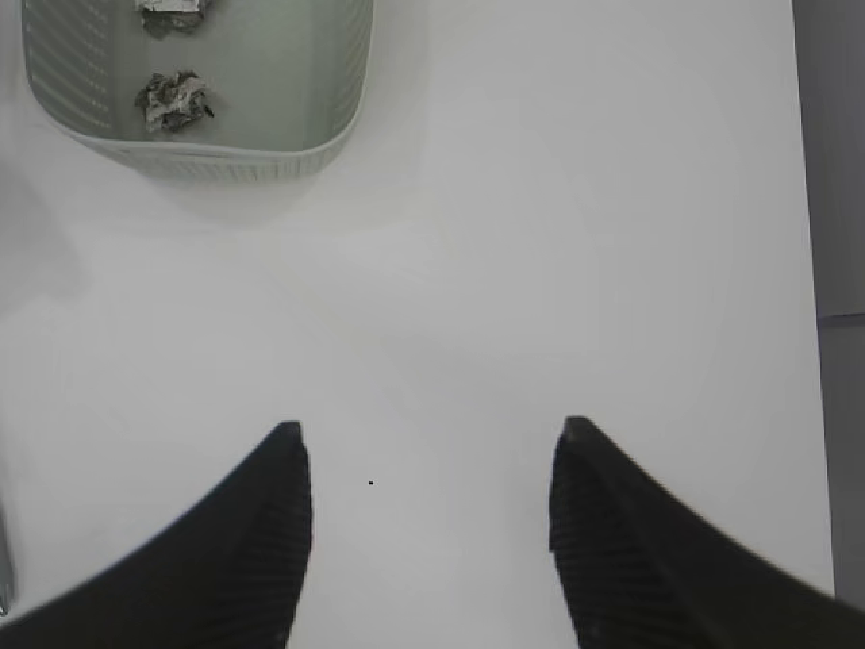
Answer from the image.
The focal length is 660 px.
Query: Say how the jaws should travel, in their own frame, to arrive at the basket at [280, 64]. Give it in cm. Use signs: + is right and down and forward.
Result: -8.3, -3.5, +32.6
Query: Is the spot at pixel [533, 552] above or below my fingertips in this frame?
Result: below
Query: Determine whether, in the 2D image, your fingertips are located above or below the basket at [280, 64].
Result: below
